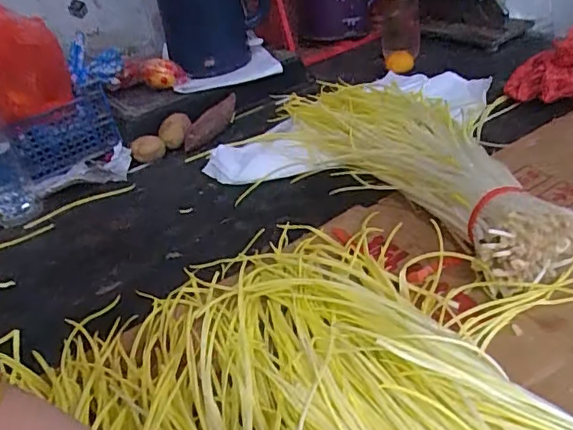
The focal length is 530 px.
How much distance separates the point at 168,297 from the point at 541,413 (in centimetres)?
38.1

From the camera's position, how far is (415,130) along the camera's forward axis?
643mm

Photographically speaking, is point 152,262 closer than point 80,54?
Yes

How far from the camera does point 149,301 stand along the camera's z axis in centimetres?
60.4

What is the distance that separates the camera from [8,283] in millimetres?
663

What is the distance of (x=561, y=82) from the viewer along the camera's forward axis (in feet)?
2.50

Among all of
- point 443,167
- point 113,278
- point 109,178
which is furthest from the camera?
point 109,178

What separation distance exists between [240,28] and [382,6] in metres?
0.28

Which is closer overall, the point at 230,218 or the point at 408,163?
the point at 408,163

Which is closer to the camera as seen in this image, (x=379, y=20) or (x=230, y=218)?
(x=230, y=218)

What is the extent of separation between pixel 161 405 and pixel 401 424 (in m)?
0.19

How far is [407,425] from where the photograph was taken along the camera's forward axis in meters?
0.40

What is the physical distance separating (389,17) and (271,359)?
79.6 centimetres

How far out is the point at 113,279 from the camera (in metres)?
0.64

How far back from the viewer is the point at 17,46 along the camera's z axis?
2.392 feet

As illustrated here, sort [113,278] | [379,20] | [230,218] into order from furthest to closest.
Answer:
[379,20], [230,218], [113,278]

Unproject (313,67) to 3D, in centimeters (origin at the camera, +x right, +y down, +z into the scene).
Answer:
(5.6, -30.6, 110.2)

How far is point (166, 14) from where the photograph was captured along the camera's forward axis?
1.10 metres

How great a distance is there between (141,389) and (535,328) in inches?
13.79

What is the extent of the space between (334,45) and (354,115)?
19.93 inches

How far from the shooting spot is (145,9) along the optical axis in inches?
43.63

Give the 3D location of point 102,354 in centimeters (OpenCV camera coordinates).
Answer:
(-18.0, 13.7, 52.5)

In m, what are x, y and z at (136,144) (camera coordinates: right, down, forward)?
(-0.239, -0.113, 0.855)
